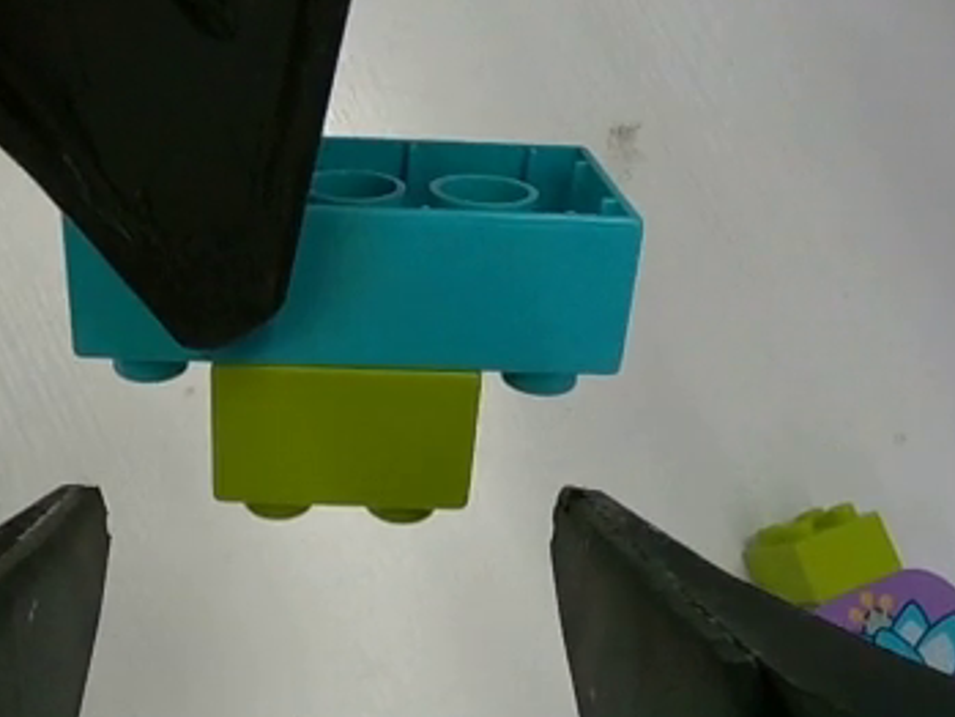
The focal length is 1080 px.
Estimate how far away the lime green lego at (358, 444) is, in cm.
13.0
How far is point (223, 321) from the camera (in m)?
0.12
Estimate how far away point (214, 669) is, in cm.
32.1
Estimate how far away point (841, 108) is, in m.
0.40
